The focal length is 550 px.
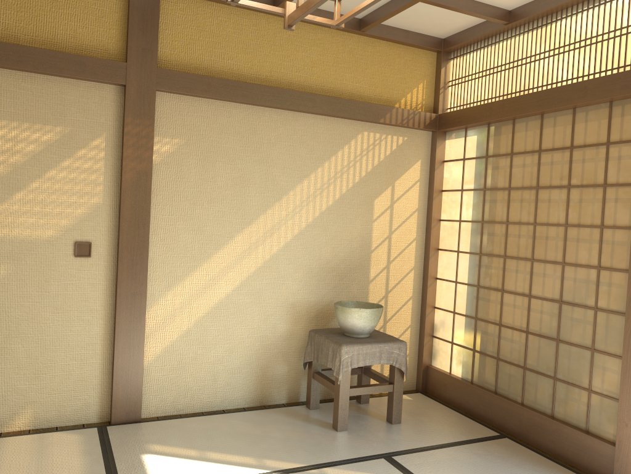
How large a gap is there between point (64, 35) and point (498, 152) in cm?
309

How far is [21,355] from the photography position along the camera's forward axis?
3.42 m

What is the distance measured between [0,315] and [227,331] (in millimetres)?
1452

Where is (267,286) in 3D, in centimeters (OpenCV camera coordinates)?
(-36, 37, 410)

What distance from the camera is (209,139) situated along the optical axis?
3.85 m

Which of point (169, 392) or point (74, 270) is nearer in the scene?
point (74, 270)

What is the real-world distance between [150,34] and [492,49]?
251cm

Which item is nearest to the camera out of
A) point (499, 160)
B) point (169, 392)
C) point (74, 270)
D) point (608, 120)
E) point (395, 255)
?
point (608, 120)

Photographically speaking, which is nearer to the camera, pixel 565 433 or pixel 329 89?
pixel 565 433

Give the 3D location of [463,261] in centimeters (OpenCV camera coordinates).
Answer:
(119, 20, 440)

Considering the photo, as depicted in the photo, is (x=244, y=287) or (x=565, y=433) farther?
(x=244, y=287)

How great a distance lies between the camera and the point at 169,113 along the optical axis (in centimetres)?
372

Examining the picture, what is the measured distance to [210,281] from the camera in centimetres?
391

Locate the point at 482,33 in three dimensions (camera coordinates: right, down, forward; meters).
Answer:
(1.27, -1.55, 4.16)

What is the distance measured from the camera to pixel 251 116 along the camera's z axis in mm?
3981

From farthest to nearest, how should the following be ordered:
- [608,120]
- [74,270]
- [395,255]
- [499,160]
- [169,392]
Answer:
[395,255] > [499,160] > [169,392] > [74,270] > [608,120]

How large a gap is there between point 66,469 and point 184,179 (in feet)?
6.25

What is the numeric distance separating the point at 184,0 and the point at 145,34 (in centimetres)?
40

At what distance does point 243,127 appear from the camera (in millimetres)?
3958

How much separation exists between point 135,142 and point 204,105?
1.86 feet

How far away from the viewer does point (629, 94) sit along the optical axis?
3.08m

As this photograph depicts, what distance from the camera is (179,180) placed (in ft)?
12.4

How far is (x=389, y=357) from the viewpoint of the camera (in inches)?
150
